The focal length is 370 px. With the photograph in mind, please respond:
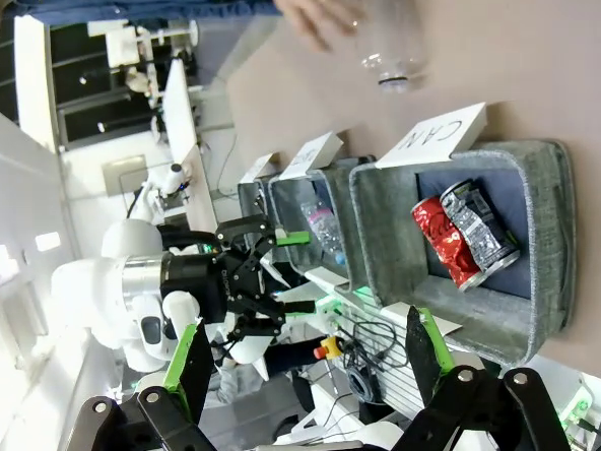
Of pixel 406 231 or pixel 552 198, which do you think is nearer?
pixel 552 198

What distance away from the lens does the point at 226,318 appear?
0.43 meters

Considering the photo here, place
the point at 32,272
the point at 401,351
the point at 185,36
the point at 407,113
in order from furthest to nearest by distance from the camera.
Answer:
the point at 185,36 > the point at 32,272 > the point at 401,351 > the point at 407,113

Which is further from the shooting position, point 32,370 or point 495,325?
point 32,370

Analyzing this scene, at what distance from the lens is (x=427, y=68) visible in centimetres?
45.1

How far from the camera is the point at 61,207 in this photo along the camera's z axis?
484.0 centimetres

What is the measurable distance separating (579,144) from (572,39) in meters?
0.11

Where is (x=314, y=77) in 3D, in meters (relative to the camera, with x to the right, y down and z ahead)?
(0.029, -0.303, 0.719)

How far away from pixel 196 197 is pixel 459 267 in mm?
2213

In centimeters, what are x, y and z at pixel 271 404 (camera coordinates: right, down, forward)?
(-30.3, 190.7, 361.7)

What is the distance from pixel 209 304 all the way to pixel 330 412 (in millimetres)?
959

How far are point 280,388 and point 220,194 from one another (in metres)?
2.41

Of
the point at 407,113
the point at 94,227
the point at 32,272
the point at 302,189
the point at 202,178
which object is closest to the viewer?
the point at 407,113

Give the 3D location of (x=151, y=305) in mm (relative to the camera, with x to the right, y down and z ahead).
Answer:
(-172, 91, 397)

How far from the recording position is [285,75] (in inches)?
32.52

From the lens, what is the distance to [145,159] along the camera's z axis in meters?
5.54

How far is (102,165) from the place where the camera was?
5.31m

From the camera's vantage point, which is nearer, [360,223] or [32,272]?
[360,223]

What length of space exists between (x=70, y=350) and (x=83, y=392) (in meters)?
0.48

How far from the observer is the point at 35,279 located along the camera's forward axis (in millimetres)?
3034

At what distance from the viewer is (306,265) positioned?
2.784 ft

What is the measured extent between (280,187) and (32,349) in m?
2.96

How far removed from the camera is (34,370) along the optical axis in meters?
2.29
